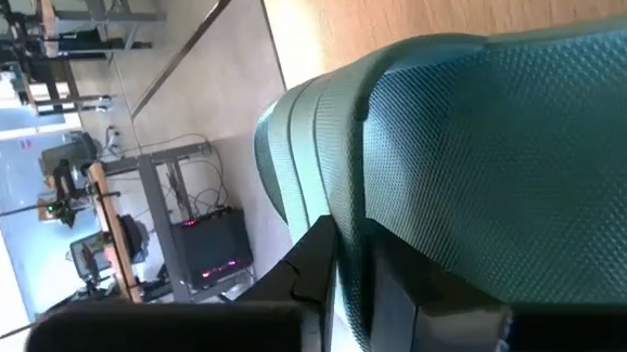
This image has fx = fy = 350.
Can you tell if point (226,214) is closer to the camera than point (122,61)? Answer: yes
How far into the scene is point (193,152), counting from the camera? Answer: about 2.93 m
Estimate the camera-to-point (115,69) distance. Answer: about 4.23 m
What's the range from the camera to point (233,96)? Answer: about 2.36 m
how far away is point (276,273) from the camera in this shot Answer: about 0.07 m
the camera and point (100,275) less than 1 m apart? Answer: no
